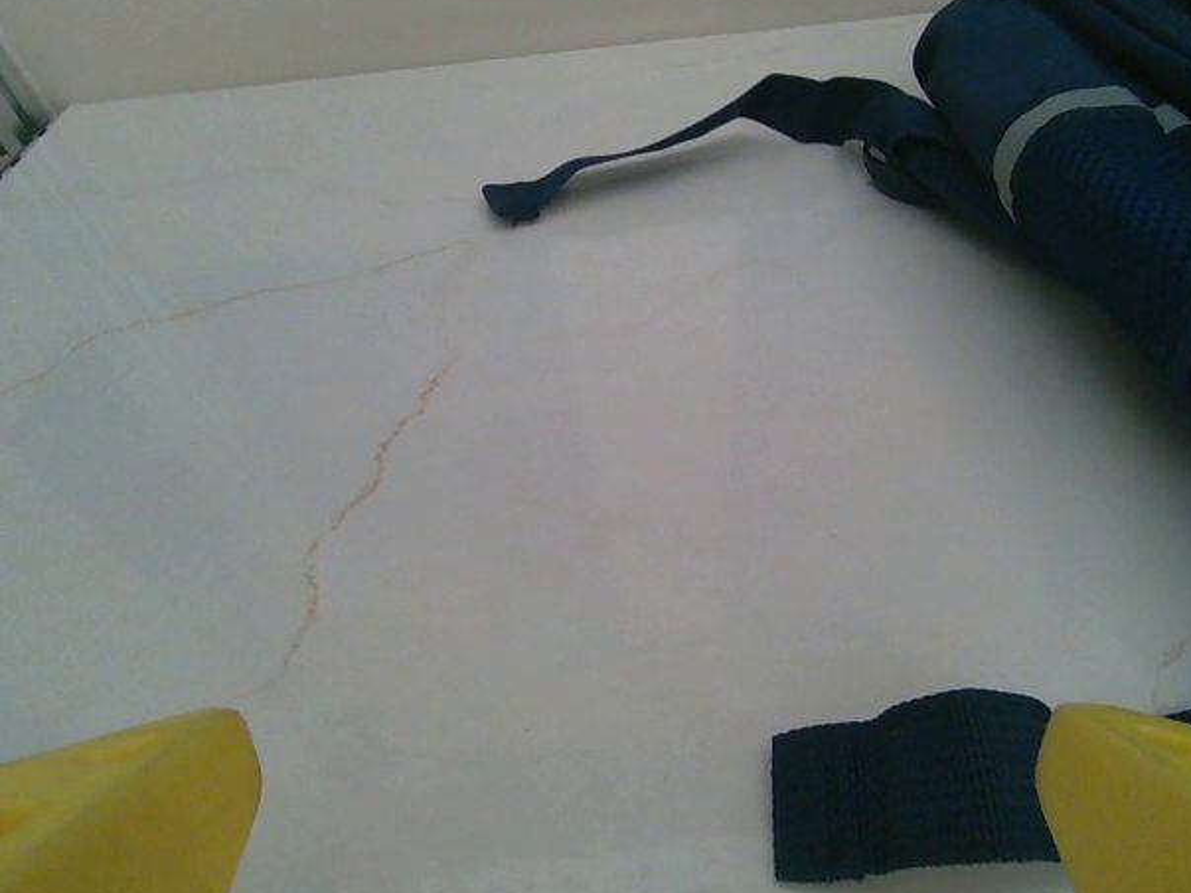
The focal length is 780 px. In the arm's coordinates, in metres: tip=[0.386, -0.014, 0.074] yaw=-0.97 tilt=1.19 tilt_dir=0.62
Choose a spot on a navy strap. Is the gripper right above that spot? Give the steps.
Navy strap: pixel (923, 785)
Where the gripper would land: (665, 883)
Offset right in the picture ≈ 0.045 m
Offset up in the picture ≈ 0.011 m
Picture right, in the arm's axes = (cos(yaw), sin(yaw)) = (cos(-0.97), sin(-0.97)) = (0.565, -0.825)
Picture up, in the arm's axes = (-sin(yaw), cos(yaw)) = (0.825, 0.565)
Move = offset right × picture right + offset up × picture up = 0.045 × (0.565, -0.825) + 0.011 × (0.825, 0.565) = (0.034, -0.031) m
Goal = tip + move = (0.386, -0.014) + (0.034, -0.031) = (0.420, -0.045) m
Length of the move = √(0.034² + (-0.031)²) = 0.046 m
Lined up (within 0.02 m)? 0.046 ≥ 0.02, so no
